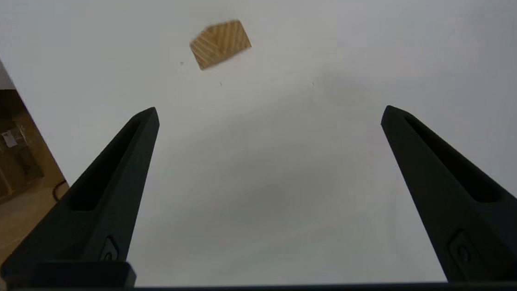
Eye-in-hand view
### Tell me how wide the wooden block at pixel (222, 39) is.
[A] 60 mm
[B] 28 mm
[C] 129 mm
[B]

